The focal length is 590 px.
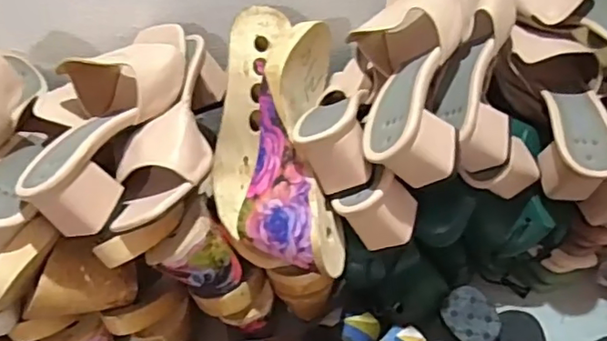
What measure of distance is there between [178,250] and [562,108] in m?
0.38

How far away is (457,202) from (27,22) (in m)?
0.46

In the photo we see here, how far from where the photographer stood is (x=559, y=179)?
53.9 centimetres

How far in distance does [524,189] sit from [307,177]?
228 mm

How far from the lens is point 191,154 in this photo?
488 mm

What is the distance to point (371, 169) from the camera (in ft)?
1.63

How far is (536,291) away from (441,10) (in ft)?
1.13

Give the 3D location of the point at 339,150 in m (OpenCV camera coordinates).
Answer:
(0.030, -0.016, 0.481)

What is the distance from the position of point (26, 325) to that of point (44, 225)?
10.8 centimetres

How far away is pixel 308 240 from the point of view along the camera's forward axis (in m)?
0.47

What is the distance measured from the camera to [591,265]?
646 mm

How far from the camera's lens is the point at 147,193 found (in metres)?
0.52

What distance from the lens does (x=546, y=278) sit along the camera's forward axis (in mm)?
657

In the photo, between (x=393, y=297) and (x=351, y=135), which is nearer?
(x=351, y=135)

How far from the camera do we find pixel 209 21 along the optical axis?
63.2 centimetres

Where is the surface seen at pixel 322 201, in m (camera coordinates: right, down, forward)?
(0.016, 0.026, 0.495)

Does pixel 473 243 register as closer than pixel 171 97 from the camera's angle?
No

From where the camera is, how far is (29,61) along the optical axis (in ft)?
2.00

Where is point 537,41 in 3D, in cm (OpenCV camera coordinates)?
(22.5, -12.4, 56.4)

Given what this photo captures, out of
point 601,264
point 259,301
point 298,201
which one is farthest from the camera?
point 601,264

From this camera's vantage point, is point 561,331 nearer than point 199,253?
No

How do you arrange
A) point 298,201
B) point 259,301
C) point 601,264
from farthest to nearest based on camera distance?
point 601,264, point 259,301, point 298,201

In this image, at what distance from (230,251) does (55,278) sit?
14.9cm
